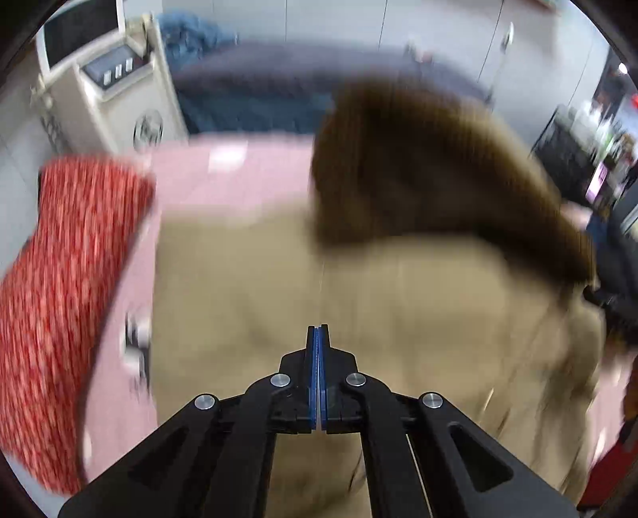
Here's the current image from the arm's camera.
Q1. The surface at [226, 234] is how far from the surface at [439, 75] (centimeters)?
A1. Around 89.7 cm.

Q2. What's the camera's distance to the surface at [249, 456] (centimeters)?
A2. Around 4.5 cm.

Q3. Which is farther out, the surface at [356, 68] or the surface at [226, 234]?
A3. The surface at [356, 68].

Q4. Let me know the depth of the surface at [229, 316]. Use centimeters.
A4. Around 16.6 cm.

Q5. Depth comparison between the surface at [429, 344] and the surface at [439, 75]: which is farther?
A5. The surface at [439, 75].

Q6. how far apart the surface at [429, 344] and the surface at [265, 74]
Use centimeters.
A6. Around 104.0 cm.

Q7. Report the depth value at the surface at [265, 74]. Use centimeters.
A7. Around 73.3 cm.

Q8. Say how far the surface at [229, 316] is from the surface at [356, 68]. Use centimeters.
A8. Around 87.3 cm.

